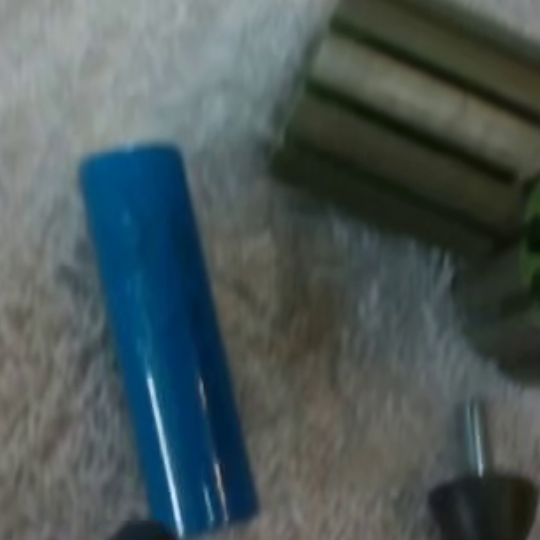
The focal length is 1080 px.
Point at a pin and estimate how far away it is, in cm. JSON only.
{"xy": [484, 509], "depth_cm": 18.6}
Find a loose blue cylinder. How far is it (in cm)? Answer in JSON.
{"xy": [170, 340], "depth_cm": 17.8}
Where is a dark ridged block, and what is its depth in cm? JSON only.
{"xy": [422, 107], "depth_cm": 17.5}
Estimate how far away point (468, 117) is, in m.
0.176
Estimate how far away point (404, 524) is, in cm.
19.8
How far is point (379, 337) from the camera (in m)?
0.202
